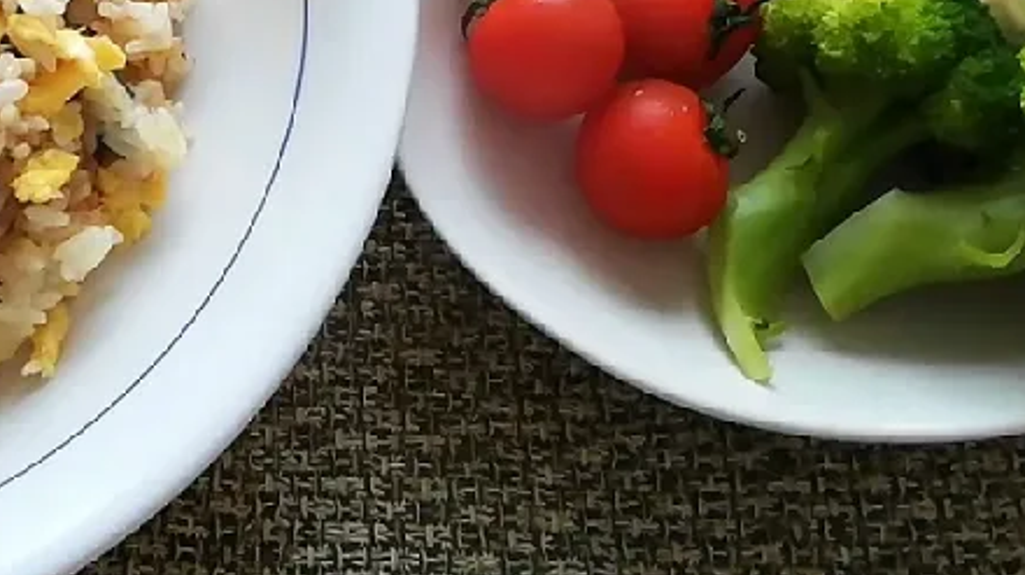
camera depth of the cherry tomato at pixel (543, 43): 39.9 centimetres
